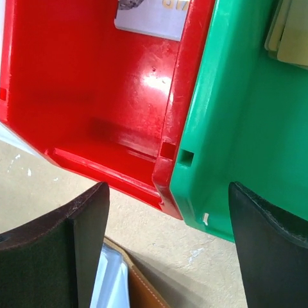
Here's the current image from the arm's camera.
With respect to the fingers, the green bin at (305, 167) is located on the right.
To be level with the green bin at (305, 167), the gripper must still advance 2.4 cm.
